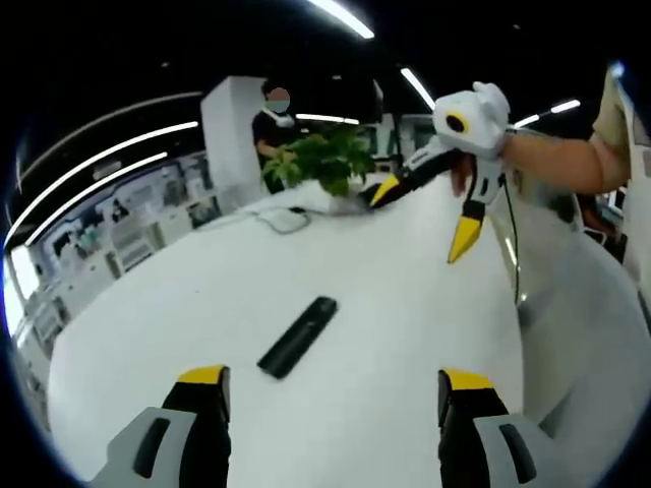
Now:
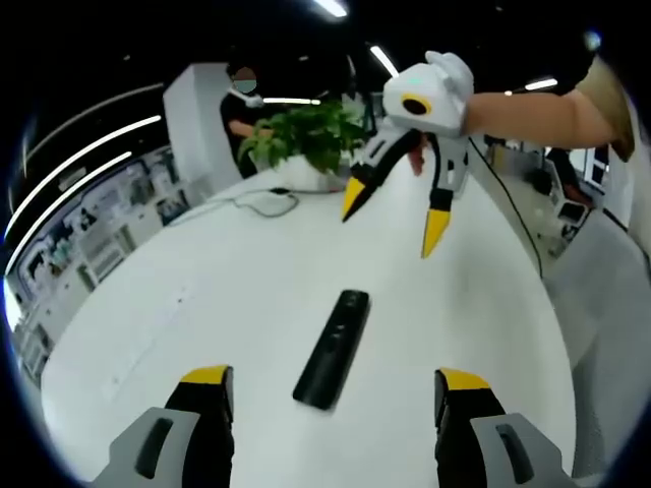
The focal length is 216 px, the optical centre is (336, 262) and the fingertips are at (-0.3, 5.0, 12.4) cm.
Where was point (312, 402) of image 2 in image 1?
[270, 372]
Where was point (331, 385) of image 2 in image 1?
[287, 364]
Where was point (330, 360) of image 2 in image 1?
[294, 347]
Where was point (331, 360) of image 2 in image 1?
[293, 346]
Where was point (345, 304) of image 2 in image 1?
[317, 308]
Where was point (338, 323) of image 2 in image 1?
[309, 321]
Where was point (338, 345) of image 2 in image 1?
[302, 336]
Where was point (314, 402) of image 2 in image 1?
[272, 372]
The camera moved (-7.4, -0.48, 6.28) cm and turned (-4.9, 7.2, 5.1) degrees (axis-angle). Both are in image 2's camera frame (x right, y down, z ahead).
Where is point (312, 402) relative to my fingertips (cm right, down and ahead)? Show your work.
Same point in image 1: (270, 372)
Lens distortion: too large to triangulate
Estimated depth ≈ 16.4 cm
Right of the camera ≈ -2.1 cm
Down from the camera ≈ 12.5 cm
Offset = (right, down, depth) - fingertips = (-2.1, 12.5, 16.4) - (-0.3, 5.0, 12.4) = (-1.8, 7.5, 4.0) cm
If I closed now, would that point be between the fingertips? no
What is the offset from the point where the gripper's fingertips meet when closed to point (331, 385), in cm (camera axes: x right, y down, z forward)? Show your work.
Same point in image 1: (287, 364)
Lens distortion: too large to triangulate
Estimated depth ≈ 17.8 cm
Right of the camera ≈ -0.5 cm
Down from the camera ≈ 11.5 cm
Offset = (right, down, depth) - fingertips = (-0.5, 11.5, 17.8) - (-0.3, 5.0, 12.4) = (-0.2, 6.5, 5.4) cm
If I closed now, would that point be between the fingertips? no
